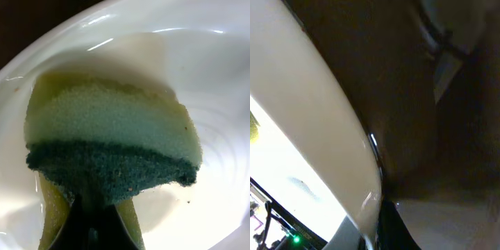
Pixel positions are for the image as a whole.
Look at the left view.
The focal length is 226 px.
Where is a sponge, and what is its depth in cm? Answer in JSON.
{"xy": [112, 132], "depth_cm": 8.5}
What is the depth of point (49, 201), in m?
0.10
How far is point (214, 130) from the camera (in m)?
0.11
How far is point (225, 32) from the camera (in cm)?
8.6
